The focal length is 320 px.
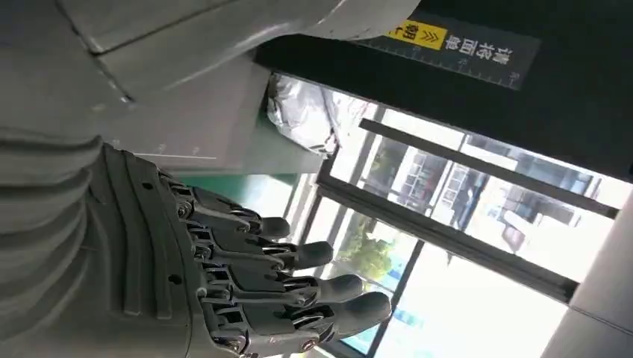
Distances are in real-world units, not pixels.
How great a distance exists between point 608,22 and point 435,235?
2533 millimetres

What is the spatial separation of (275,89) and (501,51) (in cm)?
29.2

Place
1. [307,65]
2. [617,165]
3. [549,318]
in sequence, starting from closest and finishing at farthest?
[617,165]
[307,65]
[549,318]

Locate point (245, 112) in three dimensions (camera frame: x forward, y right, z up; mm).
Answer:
(431, -96, 92)

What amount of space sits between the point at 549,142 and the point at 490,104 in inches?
2.49

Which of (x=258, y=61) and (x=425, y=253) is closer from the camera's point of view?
(x=258, y=61)

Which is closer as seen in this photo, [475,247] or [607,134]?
[607,134]

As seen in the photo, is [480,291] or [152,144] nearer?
[152,144]

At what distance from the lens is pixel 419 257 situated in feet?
8.78

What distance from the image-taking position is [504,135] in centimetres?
31.1

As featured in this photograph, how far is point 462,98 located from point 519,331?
8.934 ft

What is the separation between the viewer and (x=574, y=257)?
2.29 m

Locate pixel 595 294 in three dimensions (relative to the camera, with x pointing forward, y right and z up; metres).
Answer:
(2.043, 1.773, -0.726)

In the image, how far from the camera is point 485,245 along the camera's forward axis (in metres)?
2.52

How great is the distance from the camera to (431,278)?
8.622ft

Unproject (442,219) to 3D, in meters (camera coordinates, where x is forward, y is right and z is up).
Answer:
(2.643, 1.021, -0.312)

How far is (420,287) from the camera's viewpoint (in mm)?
2655

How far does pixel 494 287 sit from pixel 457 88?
8.583ft

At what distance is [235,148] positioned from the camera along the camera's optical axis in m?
0.44

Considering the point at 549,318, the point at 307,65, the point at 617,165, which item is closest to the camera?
the point at 617,165

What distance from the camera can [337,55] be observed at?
0.37m

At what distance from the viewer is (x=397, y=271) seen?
8.952 feet

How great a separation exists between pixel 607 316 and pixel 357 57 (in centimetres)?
259.2
